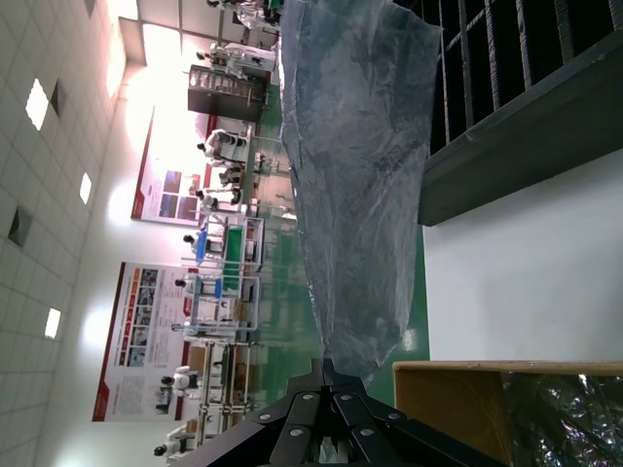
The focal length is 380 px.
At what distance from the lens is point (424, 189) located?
487mm

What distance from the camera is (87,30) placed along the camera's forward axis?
5.68 m

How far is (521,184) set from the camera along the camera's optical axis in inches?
18.25

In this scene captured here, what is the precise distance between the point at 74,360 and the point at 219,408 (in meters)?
2.40

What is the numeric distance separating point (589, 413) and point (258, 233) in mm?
5751

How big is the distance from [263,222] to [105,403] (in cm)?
367.7

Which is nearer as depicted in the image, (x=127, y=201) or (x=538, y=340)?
(x=538, y=340)

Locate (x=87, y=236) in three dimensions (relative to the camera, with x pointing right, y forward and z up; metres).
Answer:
(-3.598, 6.153, -0.085)

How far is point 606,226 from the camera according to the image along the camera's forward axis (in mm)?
371

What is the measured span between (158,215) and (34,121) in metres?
2.20

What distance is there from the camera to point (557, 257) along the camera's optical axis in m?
0.42

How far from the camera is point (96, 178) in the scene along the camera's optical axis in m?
6.37

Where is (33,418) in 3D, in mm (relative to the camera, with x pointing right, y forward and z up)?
(-3910, 5366, -2660)

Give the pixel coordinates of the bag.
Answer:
(354, 174)

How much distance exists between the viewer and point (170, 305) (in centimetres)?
609.8

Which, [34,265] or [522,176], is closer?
[522,176]

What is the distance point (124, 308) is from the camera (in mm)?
6005

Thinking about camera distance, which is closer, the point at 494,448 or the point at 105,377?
the point at 494,448
